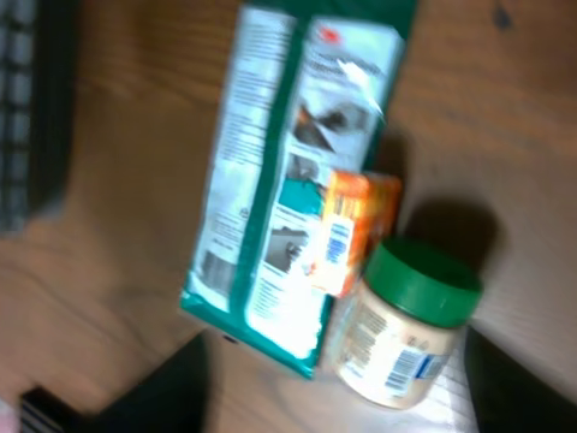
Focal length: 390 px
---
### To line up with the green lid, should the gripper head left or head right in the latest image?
right

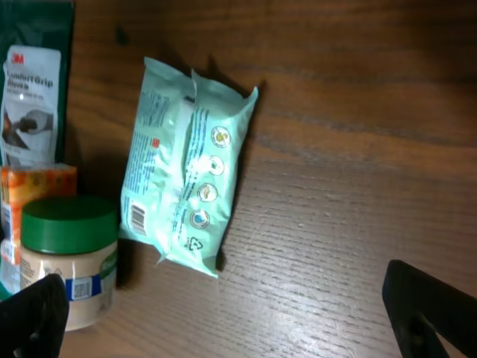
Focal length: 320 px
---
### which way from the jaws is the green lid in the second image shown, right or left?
left

